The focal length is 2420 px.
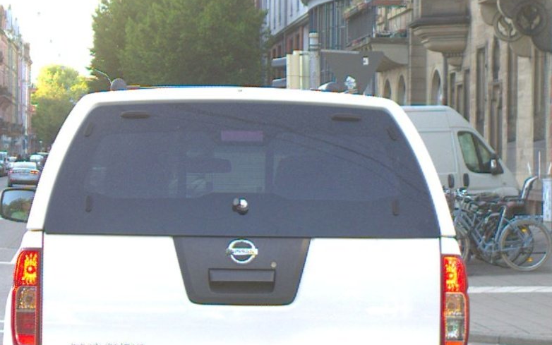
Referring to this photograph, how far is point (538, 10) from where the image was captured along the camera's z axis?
4617cm

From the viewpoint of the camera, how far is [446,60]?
64.0 m

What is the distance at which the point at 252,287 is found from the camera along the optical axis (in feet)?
28.8

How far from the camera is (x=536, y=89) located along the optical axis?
51.3 meters

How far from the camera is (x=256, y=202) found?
895 cm

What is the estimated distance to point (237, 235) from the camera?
28.8ft

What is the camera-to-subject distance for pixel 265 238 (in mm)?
8804

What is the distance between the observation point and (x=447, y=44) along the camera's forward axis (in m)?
57.9

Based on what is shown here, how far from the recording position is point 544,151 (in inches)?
1939
